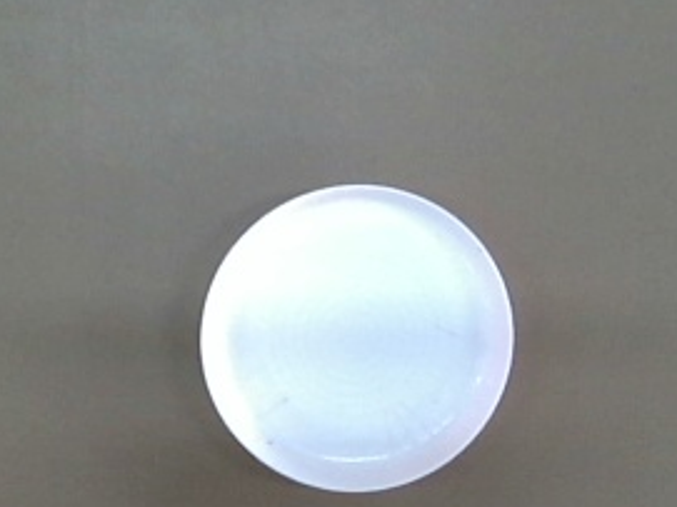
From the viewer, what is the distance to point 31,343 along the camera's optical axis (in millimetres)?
578

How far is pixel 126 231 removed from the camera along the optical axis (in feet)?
1.89

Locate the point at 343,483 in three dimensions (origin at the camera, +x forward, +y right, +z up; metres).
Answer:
(0.584, 0.002, -0.141)

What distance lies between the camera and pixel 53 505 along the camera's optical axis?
58.8 cm

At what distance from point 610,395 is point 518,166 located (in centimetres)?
15.4

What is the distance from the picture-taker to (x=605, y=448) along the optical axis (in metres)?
0.61

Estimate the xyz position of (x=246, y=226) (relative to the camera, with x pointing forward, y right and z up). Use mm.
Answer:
(582, -56, 16)

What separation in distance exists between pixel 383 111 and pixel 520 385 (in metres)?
0.19

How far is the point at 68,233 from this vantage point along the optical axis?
57.4 cm

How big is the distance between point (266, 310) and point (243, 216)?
0.06m

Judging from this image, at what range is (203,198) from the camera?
1.898ft

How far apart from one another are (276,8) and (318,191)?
10.9 cm

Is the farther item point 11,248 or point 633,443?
point 633,443

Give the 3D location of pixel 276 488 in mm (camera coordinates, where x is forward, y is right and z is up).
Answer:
(597, -40, -148)

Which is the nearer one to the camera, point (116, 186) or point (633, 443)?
point (116, 186)

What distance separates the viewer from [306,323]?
58.5 centimetres

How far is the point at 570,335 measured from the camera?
1.975ft

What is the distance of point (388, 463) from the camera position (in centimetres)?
59.1

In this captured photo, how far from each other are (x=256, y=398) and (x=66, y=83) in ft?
0.72

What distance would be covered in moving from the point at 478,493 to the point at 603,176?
0.21 metres
